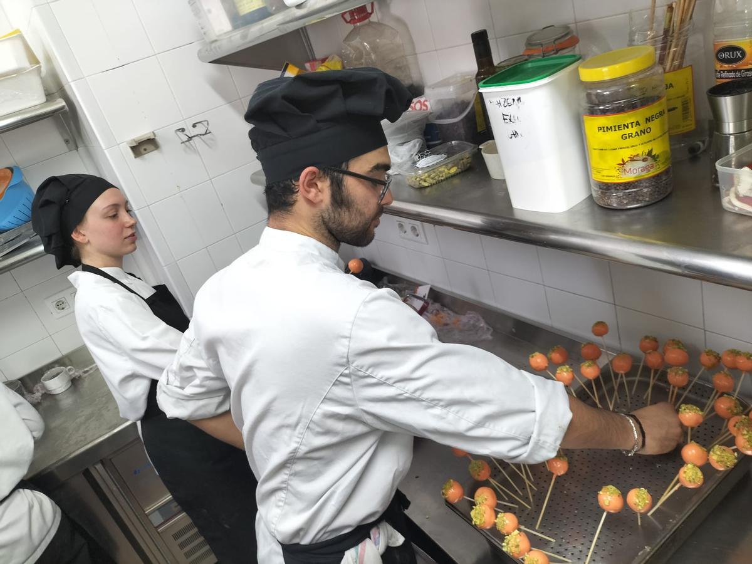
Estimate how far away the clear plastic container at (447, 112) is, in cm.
136.9
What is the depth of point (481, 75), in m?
1.184
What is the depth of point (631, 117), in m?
0.816
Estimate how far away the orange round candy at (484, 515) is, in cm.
97.8
